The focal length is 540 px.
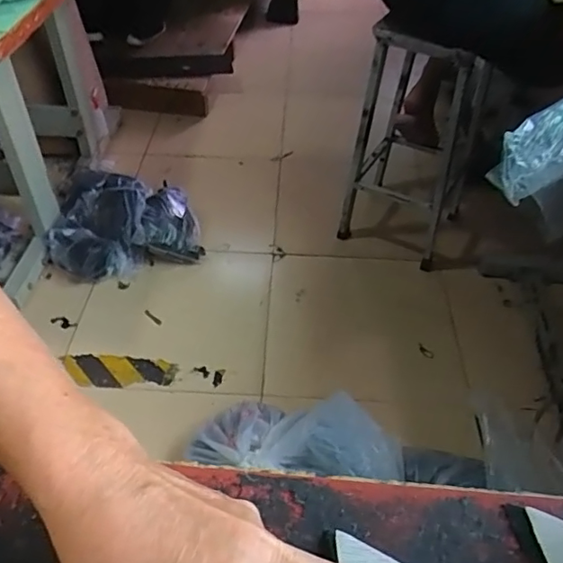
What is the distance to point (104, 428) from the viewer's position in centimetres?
24.1

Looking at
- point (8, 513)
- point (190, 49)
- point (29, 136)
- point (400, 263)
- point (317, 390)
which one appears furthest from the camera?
point (190, 49)

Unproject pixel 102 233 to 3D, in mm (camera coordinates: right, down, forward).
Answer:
(-498, -134, 1520)

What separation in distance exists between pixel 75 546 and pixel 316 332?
3.953 ft

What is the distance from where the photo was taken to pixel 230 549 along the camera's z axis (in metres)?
0.214

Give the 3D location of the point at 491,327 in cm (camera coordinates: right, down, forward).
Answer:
(54.3, 12.0, 141.0)

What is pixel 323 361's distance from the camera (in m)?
1.339

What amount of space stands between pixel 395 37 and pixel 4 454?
1234mm

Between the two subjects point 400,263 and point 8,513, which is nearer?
point 8,513

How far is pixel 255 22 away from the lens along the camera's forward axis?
2679 millimetres

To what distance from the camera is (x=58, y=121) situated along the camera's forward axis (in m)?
1.686

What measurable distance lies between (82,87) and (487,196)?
1.281 meters

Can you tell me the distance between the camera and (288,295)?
58.85 inches

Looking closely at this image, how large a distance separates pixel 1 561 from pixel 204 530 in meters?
0.131

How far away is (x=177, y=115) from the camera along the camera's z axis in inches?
81.54

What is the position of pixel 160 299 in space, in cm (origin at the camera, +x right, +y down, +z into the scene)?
(-32.7, 5.0, 147.5)

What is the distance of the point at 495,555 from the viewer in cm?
28.4

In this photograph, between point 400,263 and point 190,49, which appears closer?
point 400,263

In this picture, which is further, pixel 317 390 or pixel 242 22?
pixel 242 22

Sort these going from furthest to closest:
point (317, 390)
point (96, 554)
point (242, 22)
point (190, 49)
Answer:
point (242, 22) > point (190, 49) > point (317, 390) > point (96, 554)

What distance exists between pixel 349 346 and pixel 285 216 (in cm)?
56.7

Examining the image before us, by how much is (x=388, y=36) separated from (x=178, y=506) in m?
1.236

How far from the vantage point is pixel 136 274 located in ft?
5.015
